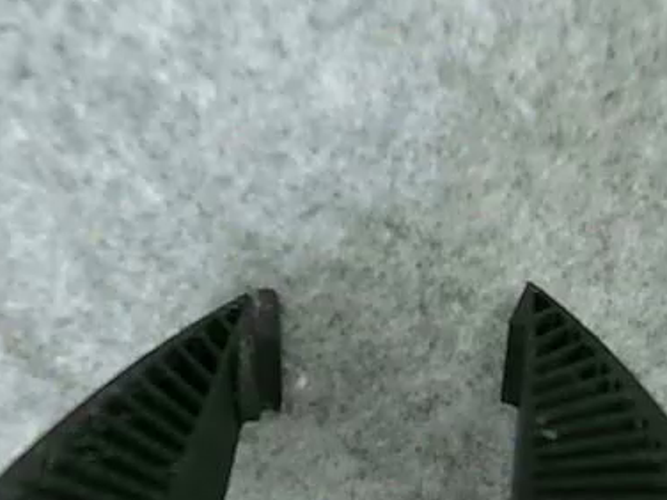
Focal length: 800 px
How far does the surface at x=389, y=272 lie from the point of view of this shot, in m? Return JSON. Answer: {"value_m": 0.129}
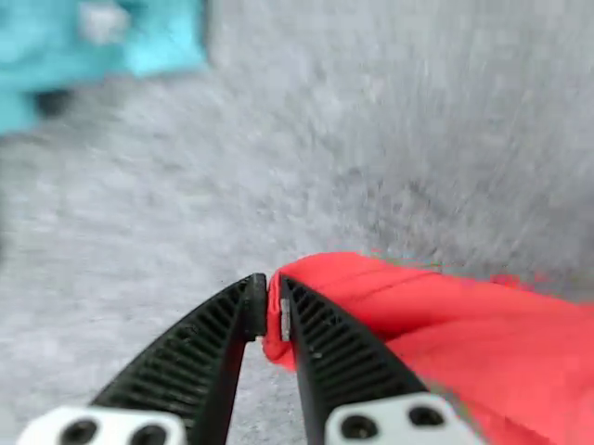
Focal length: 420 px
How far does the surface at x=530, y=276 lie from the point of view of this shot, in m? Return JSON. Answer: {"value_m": 0.211}
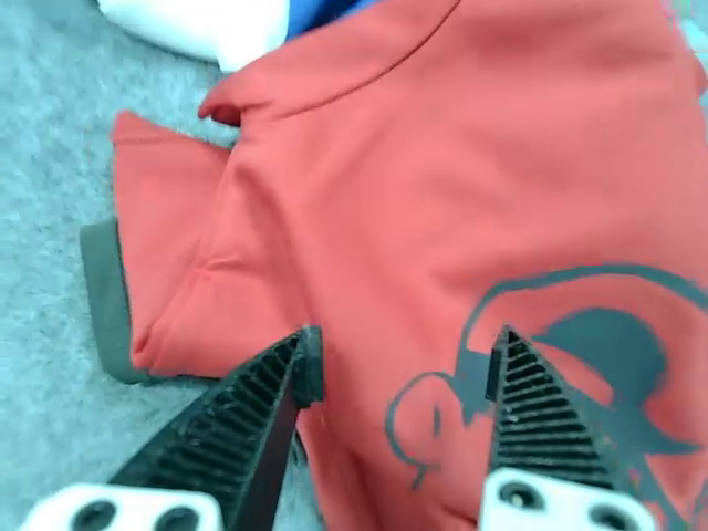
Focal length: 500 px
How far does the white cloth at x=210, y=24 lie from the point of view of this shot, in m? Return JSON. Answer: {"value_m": 0.195}
